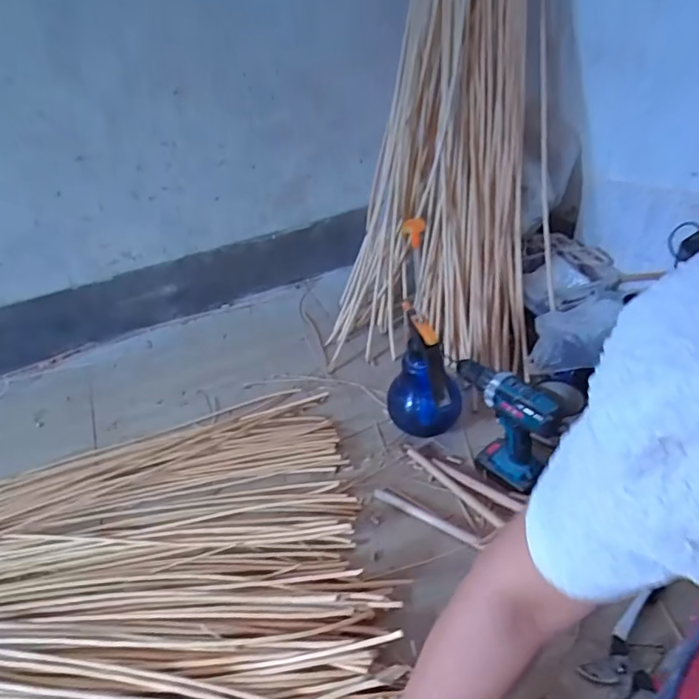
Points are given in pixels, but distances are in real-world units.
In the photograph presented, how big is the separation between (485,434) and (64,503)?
2.526 ft

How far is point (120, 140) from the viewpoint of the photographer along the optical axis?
3.102 feet

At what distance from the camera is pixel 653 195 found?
3.275 feet

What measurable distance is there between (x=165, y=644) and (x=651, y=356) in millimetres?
718

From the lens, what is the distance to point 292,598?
2.319 feet

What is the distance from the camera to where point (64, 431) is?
104.5 cm

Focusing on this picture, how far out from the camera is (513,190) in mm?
1076

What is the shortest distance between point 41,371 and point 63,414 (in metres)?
0.170

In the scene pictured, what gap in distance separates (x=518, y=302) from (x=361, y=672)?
769mm

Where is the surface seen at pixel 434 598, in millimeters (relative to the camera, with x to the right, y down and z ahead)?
(123, 363, 740)

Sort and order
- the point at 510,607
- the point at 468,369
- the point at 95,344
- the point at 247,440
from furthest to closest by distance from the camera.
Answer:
the point at 95,344, the point at 247,440, the point at 468,369, the point at 510,607

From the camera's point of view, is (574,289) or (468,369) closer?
(468,369)

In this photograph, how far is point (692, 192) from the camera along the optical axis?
0.936 metres

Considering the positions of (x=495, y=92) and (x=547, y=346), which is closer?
(x=547, y=346)

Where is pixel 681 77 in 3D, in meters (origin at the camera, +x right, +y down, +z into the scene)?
(0.679, -0.555, 1.037)

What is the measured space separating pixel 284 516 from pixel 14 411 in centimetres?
66.3

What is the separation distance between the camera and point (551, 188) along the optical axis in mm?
1109

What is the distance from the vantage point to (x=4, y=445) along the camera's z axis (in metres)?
1.028

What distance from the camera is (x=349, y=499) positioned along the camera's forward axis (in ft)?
2.794

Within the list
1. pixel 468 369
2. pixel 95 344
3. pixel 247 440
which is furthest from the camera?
pixel 95 344

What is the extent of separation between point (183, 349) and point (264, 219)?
374mm

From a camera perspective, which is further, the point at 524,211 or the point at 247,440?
the point at 524,211

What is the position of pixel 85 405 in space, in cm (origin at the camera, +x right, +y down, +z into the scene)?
(-56.4, 11.9, 108.3)
